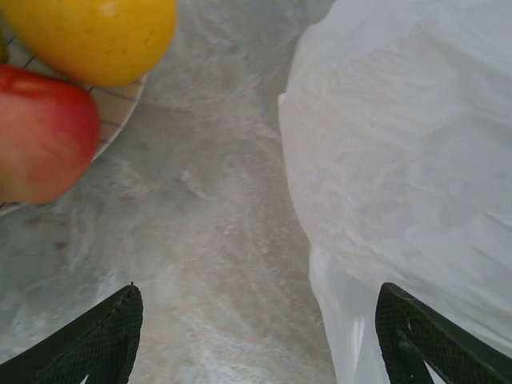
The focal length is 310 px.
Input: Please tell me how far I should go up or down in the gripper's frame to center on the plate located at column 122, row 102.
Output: 3.6 centimeters up
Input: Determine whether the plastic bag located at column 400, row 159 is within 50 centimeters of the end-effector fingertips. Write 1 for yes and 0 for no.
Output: 1
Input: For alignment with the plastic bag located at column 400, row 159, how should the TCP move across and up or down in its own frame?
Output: 11.7 centimeters right, 2.0 centimeters down
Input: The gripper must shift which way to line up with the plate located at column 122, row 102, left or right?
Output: Left
